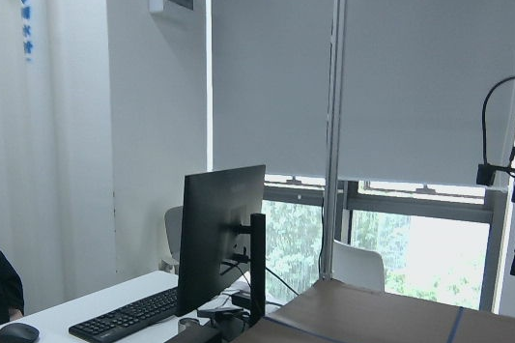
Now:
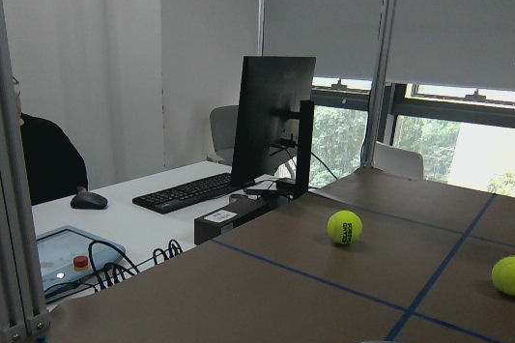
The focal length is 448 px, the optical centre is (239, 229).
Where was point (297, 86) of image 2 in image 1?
[246, 198]
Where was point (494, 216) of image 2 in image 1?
[465, 340]
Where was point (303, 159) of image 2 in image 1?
[257, 278]
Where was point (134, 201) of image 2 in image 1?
[70, 331]
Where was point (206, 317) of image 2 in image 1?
out of view
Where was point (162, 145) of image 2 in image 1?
[114, 249]
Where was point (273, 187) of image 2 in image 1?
[229, 304]
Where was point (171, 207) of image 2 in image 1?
[112, 337]
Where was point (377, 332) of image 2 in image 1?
out of view
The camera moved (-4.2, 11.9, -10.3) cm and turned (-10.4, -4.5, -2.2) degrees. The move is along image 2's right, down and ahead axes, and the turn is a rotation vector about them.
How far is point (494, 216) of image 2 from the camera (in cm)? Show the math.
Match in image 1: (465, 340)
Lens distortion: small
Without the rotation = (465, 340) rotated by (10.4, 4.5, 2.2) degrees = (500, 269)
Parallax in y = 269 - 216 = 53 px
Pixels from centre = 269 - 229 = 40 px
Depth = (focal length * move down - pixels from centre * move ahead) / parallax = (448 * 11.9 - 40 * (-10.3)) / 53 = (5331.2 - (-412)) / 53 = 5743.2 / 53 = 108.4 cm
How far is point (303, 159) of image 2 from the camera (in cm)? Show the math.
Match in image 1: (257, 278)
Lens distortion: small
Without the rotation = (257, 278) rotated by (10.4, 4.5, 2.2) degrees = (292, 198)
Parallax in y = 198 - 159 = 39 px
Pixels from centre = 198 - 229 = -31 px
Depth = (focal length * move down - pixels from centre * move ahead) / parallax = (448 * 11.9 - (-31) * (-10.3)) / 39 = (5331.2 - 319.3) / 39 = 5011.9 / 39 = 128.5 cm
